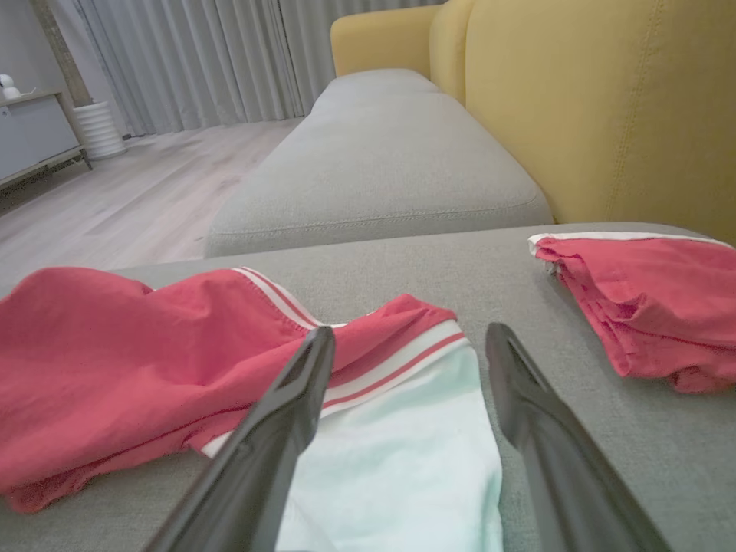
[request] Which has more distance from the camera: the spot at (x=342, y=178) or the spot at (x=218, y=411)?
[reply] The spot at (x=342, y=178) is farther.
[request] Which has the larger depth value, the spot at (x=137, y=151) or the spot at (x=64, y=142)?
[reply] It's the spot at (x=137, y=151).
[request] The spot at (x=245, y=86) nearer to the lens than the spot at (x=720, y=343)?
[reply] no
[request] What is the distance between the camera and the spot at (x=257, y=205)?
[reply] It's about 62.4 cm away.
